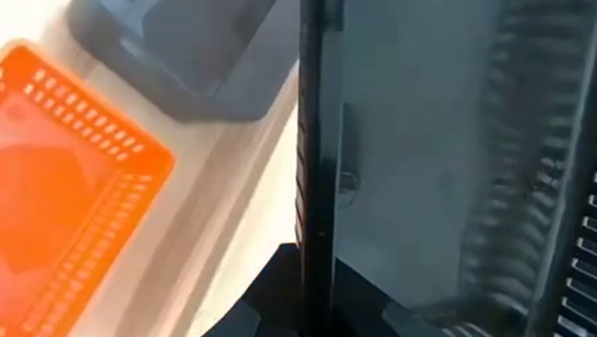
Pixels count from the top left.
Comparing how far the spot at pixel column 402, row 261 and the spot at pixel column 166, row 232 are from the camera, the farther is the spot at pixel column 166, row 232.
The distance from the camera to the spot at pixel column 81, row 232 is 28.8 centimetres.
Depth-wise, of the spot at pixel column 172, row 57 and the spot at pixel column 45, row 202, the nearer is the spot at pixel column 45, row 202.
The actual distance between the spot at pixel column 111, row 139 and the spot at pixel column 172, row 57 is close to 9.3 centimetres.
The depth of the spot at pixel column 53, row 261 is 27.8 centimetres.
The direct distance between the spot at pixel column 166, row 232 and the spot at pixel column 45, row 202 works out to 9.1 centimetres.
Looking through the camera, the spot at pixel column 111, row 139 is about 28.4 centimetres away.
